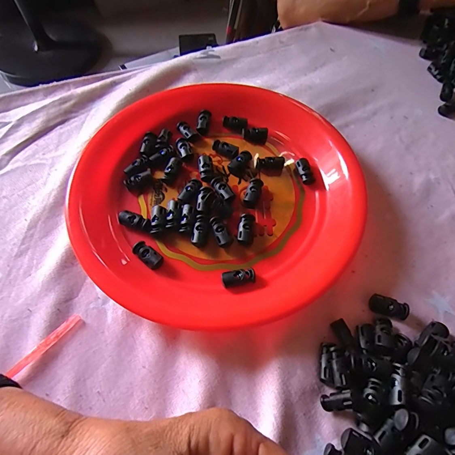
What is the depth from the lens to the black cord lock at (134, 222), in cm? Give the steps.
Opposite edges: (117, 216), (150, 227)
True size across the view ~ 3.1 cm
Size in pixels = sqrt((150 - 117)**2 + (227 - 216)**2) = 35 px
Focal length ~ 300 px
Depth = focal length * true size / size in pixels = 300 * 3.1 / 35 = 26.6 cm
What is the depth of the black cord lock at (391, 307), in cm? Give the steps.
Opposite edges: (368, 300), (409, 313)
True size across the view ~ 3.4 cm
Size in pixels = sqrt((409 - 368)**2 + (313 - 300)**2) = 43 px
Depth = focal length * true size / size in pixels = 300 * 3.4 / 43 = 23.7 cm
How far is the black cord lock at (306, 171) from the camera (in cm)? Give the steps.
Opposite edges: (299, 158), (310, 184)
True size across the view ~ 2.8 cm
Size in pixels = sqrt((310 - 299)**2 + (184 - 158)**2) = 28 px
Depth = focal length * true size / size in pixels = 300 * 2.8 / 28 = 30.0 cm
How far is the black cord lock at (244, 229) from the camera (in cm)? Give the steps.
Opposite edges: (248, 213), (244, 246)
True size across the view ~ 3.0 cm
Size in pixels = sqrt((248 - 244)**2 + (246 - 213)**2) = 33 px
Depth = focal length * true size / size in pixels = 300 * 3.0 / 33 = 27.3 cm
